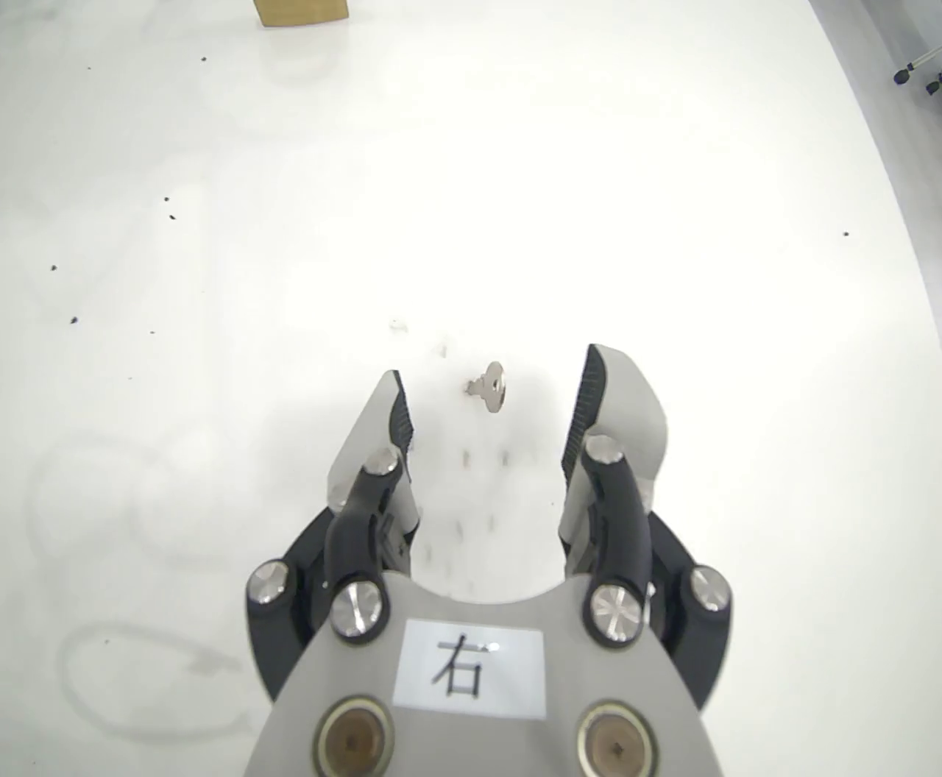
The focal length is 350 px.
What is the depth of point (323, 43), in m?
0.175
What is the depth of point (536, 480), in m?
0.157
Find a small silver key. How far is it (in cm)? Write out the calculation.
Location: (492, 386)
Edges: (481, 399), (503, 370)
Size in the image = √((503 − 481)² + (399 − 370)²) = 36 px
Real size ≈ 1.6 cm
Distance from the camera = focal length × real size / size in the image = 350 × 1.6 / 36 = 15.6 cm
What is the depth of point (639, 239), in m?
0.182
